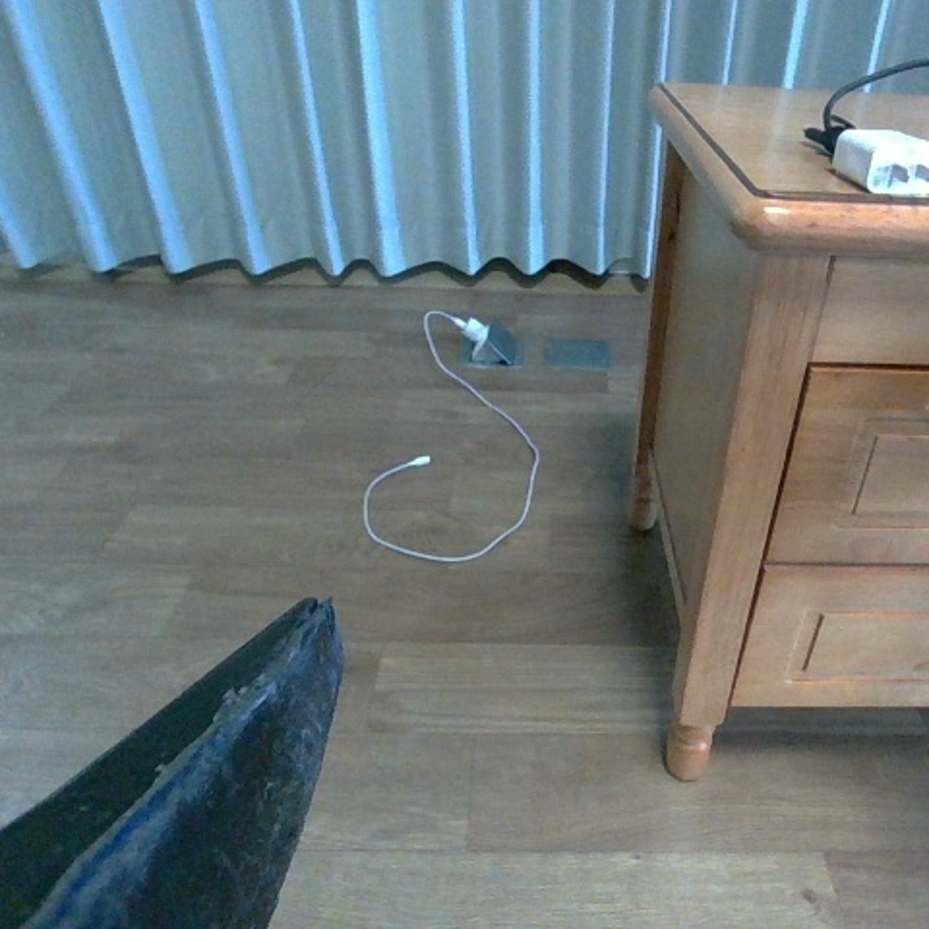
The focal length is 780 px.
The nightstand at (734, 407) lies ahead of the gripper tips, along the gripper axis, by 33.8 centimeters.
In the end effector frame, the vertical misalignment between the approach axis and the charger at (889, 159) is 1.6 centimeters up.
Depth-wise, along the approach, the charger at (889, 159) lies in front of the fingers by 32.5 centimeters.
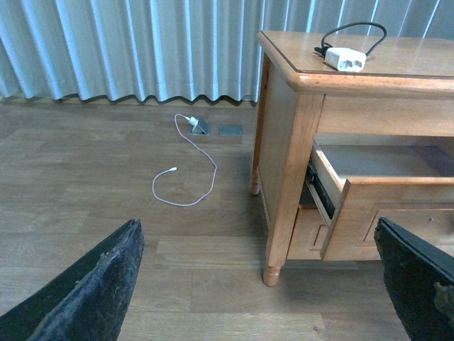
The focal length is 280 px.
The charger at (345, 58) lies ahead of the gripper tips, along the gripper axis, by 32.4 centimeters.
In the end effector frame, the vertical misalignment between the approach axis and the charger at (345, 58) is 1.6 centimeters up.
